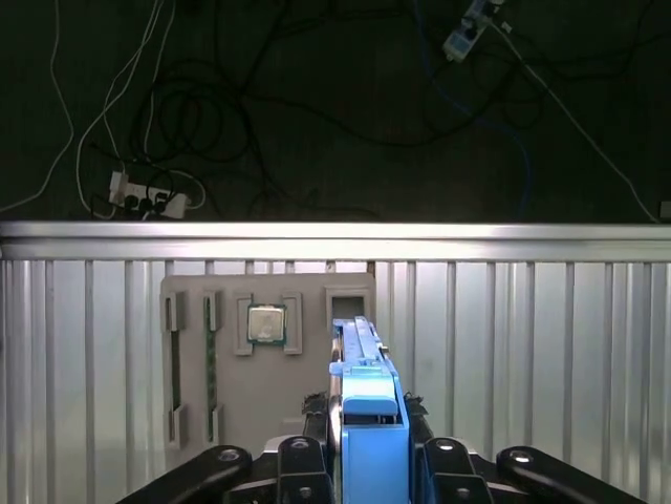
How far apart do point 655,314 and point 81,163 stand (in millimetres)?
1401

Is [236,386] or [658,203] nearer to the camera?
[236,386]

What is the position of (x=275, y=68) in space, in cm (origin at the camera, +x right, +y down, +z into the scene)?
(-17.6, -54.8, 120.4)

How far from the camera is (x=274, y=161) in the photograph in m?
1.22

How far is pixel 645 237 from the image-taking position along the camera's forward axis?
40.8 cm

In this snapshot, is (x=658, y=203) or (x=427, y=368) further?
(x=658, y=203)

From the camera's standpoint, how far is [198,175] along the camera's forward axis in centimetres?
122.2

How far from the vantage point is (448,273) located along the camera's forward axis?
0.41 m

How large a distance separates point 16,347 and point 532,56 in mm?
1384

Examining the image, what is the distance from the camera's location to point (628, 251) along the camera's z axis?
40.9cm

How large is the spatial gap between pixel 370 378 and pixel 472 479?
55 mm

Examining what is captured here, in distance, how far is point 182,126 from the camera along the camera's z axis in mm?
1218

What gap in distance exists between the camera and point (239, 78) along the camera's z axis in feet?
3.96

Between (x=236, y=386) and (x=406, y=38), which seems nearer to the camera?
(x=236, y=386)

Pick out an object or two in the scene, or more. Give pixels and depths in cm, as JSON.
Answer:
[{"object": "chip", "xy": [264, 324], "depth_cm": 38.8}, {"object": "grey tray", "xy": [267, 390], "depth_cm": 40.2}, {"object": "disk", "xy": [356, 362], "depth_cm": 16.3}]

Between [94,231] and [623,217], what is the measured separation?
1.38m

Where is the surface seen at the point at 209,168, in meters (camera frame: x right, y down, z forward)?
(-0.372, -0.261, 1.221)

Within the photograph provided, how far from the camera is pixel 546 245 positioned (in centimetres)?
40.7
